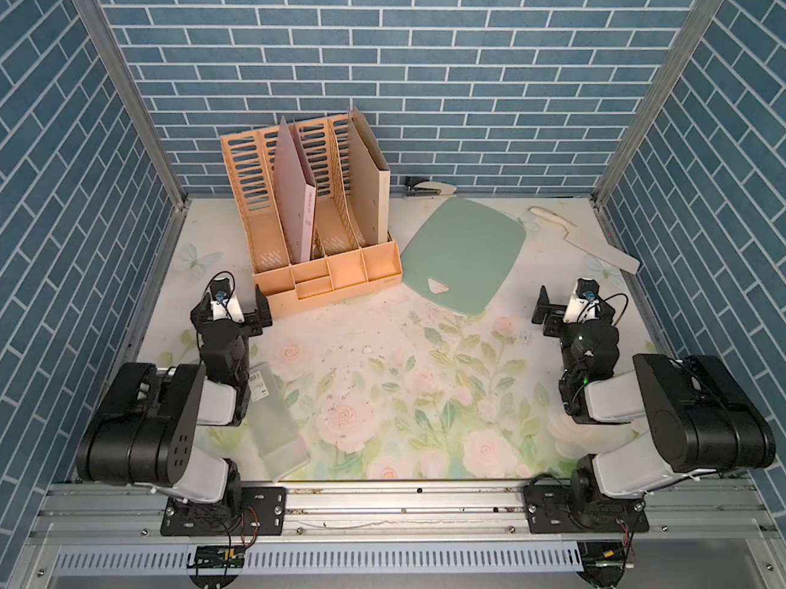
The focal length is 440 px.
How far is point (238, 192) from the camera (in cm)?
109.6
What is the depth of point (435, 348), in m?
0.947
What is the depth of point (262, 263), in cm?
109.1
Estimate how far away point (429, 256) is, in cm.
110.2
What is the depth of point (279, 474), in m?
0.776
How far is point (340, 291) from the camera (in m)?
0.990
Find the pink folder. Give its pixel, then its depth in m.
(297, 216), 0.921 m
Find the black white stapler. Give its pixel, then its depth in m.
(414, 185), 1.223 m
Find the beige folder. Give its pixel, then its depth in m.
(370, 197), 0.974 m
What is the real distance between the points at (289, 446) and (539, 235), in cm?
78.4
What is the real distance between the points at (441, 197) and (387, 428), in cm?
63.1
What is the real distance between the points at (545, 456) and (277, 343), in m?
0.569
